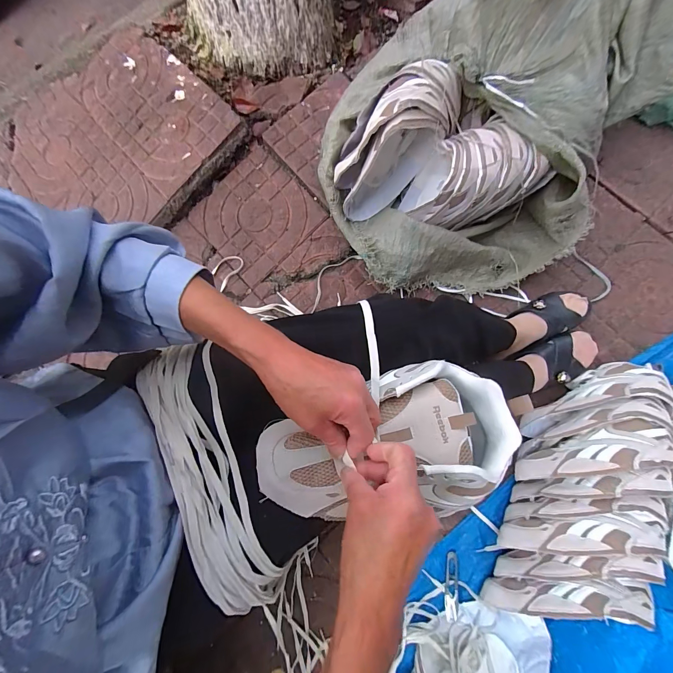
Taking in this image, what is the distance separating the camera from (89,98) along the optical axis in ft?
2.759

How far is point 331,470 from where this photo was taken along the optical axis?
306mm

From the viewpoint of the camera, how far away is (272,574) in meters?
0.332

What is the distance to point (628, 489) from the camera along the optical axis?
0.500 m

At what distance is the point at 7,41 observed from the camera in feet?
4.140

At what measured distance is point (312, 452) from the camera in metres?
0.307

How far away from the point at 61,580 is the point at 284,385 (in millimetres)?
197

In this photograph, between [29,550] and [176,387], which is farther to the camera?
[176,387]

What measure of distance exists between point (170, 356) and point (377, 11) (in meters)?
1.082

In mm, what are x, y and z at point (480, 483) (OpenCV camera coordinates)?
(122, 124, 276)

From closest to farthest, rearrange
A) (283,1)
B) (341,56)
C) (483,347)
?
(483,347)
(283,1)
(341,56)

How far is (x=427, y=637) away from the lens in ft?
1.836

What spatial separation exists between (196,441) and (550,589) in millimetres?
602

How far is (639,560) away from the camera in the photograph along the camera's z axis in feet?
1.555

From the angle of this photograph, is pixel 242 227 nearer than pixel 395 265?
No

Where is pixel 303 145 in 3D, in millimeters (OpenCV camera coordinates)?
(-79, -452, 774)

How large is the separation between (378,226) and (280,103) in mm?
400

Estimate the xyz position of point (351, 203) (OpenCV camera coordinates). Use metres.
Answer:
(0.032, -0.287, 0.701)

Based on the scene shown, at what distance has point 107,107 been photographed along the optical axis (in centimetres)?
83.2

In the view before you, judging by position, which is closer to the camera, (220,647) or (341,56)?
(220,647)

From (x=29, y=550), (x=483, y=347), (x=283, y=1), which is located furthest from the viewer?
(x=283, y=1)

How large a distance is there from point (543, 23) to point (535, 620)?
3.603 ft

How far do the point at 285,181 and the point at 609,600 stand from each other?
38.07 inches
